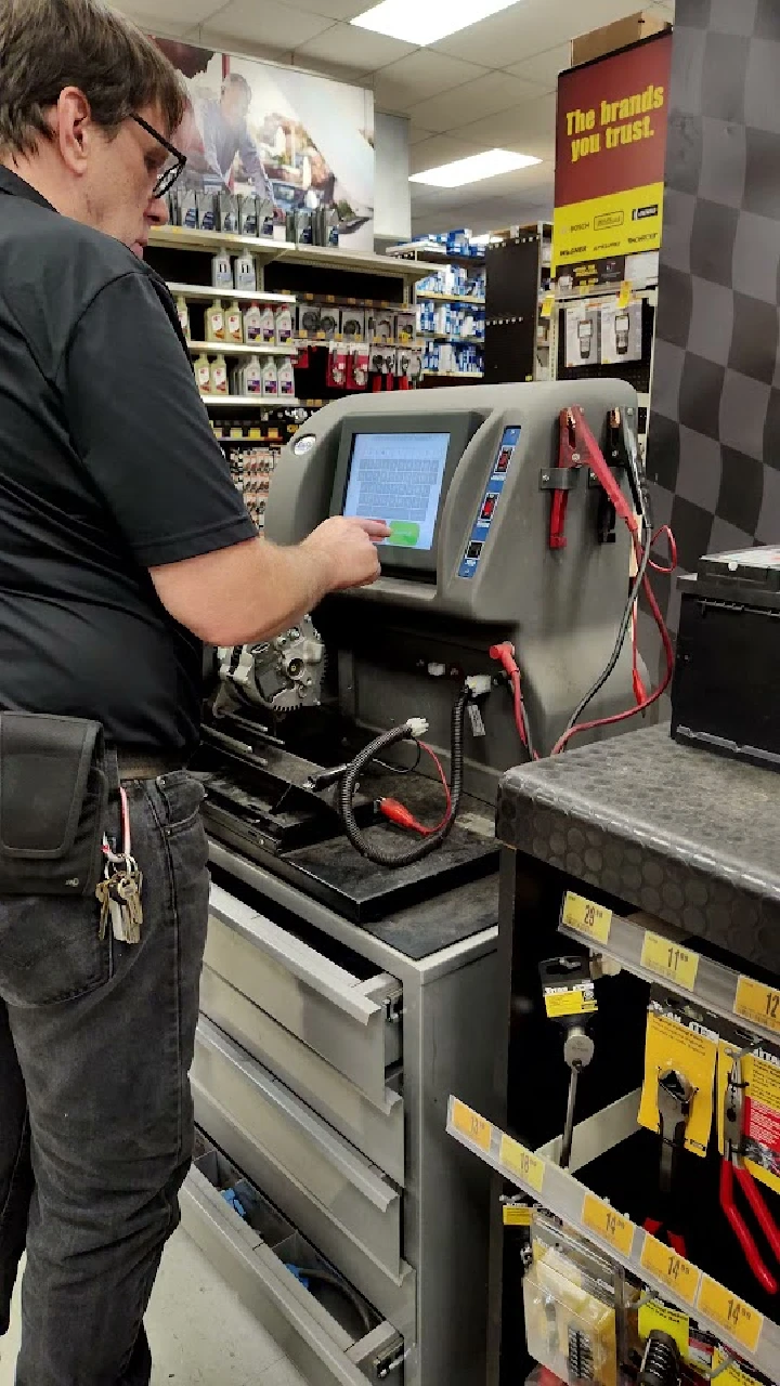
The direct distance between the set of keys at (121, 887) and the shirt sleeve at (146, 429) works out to 412 millimeters.
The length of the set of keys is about 141 millimeters.
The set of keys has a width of 42 millimeters.
